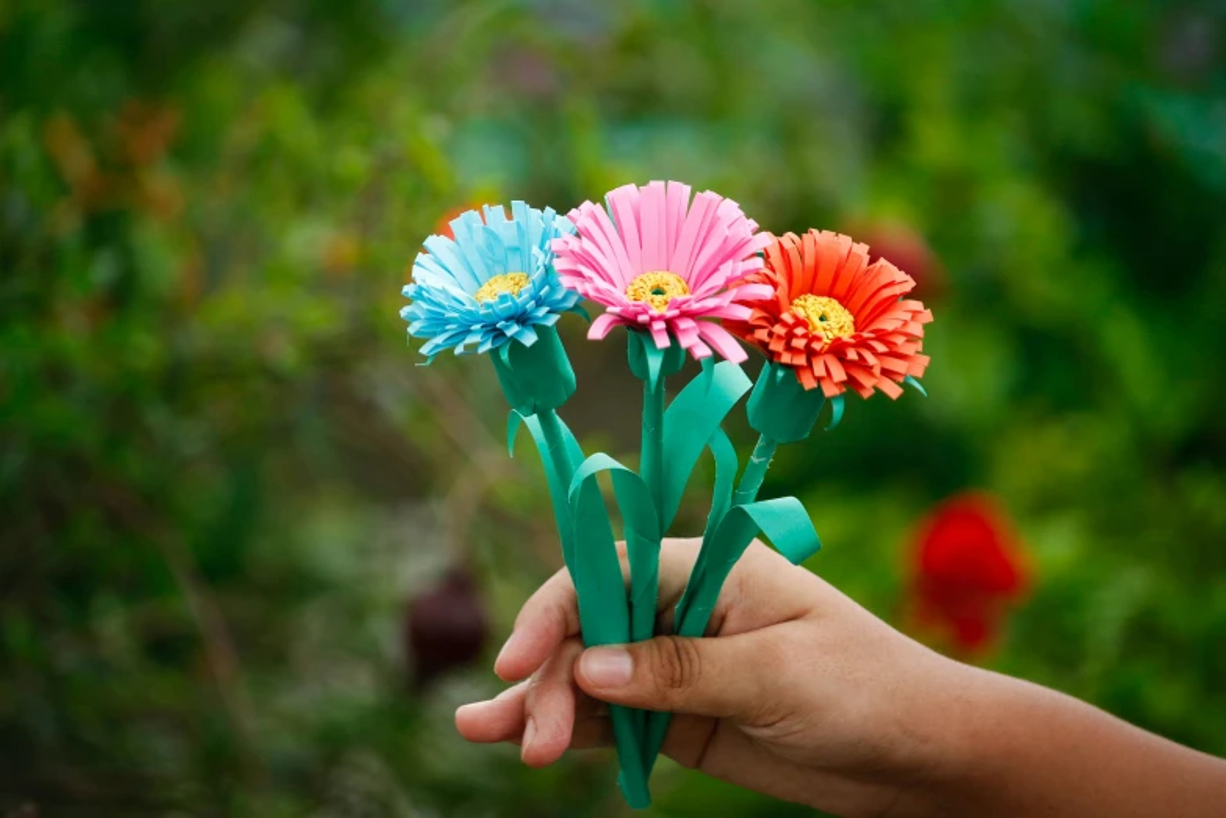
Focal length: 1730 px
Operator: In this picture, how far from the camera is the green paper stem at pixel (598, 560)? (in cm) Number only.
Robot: 55.4
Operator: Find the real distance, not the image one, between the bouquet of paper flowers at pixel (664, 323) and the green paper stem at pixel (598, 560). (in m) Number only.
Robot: 0.097
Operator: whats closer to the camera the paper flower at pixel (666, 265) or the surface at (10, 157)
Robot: paper flower at pixel (666, 265)
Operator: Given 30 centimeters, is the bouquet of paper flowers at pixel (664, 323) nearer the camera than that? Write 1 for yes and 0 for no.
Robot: 0
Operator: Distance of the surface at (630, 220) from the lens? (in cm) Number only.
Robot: 52.1
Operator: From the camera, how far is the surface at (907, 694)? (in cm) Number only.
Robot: 59.5
